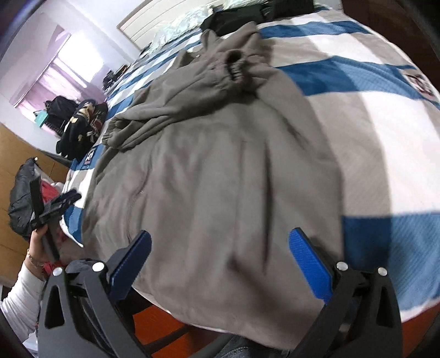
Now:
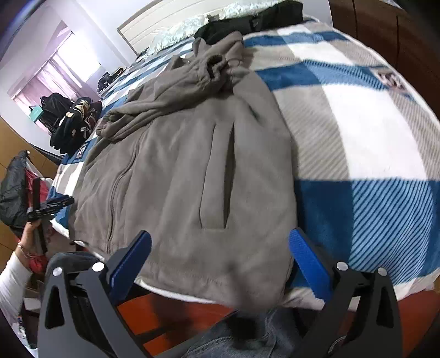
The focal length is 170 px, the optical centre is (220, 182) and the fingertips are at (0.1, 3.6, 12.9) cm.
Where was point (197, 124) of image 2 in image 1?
[220, 137]
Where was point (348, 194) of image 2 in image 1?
[390, 231]
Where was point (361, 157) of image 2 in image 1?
[404, 188]
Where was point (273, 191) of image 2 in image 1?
[320, 232]
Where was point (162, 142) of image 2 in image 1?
[179, 159]
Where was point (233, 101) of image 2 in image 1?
[261, 109]
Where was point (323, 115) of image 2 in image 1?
[366, 133]
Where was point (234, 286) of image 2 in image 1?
[271, 327]
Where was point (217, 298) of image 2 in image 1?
[252, 336]
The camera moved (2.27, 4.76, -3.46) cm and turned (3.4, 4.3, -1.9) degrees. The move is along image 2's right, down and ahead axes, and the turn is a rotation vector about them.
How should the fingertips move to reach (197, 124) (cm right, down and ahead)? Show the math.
In image 1: (220, 137)
Lens distortion: too large to triangulate
Depth ≈ 26.3 cm
Right of the camera ≈ -3.7 cm
Down from the camera ≈ -9.5 cm
Offset = (right, down, depth) − fingertips = (-3.7, -9.5, 26.3) − (0.1, 3.6, 12.9) = (-3.8, -13.1, 13.4) cm
Between the fingers? no
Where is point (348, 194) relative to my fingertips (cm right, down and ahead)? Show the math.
In image 1: (390, 231)
Lens distortion: too large to triangulate
Depth ≈ 14.1 cm
Right of the camera ≈ 13.5 cm
Down from the camera ≈ 1.2 cm
Offset = (right, down, depth) − fingertips = (13.5, 1.2, 14.1) − (0.1, 3.6, 12.9) = (13.4, -2.4, 1.2) cm
Between the fingers? no
